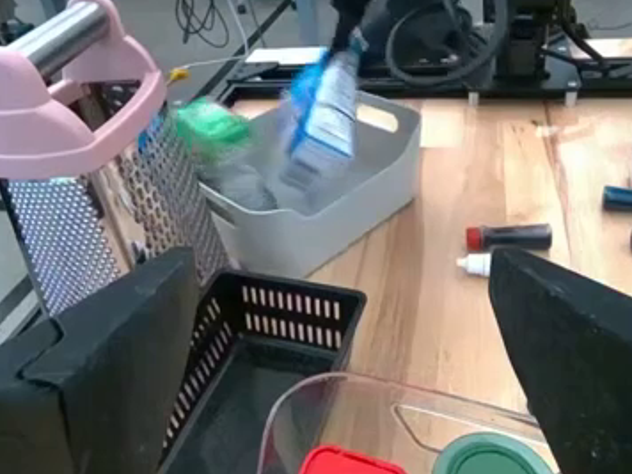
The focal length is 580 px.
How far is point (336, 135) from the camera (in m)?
0.425
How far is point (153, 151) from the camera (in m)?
0.359
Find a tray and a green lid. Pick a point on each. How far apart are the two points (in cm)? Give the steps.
Tray: pixel (274, 334), depth ≈ 41.6 cm
Green lid: pixel (487, 464), depth ≈ 21.8 cm
Difference in the image plane ≈ 8.9 cm
Depth difference = 41.6 − 21.8 = 19.8 cm
Distance = √(difference in the image plane² + depth difference²) = √(8.9² + 19.8²) = 21.7 cm
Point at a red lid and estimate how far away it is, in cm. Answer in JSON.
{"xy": [474, 242], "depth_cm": 47.0}
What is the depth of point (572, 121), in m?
0.624
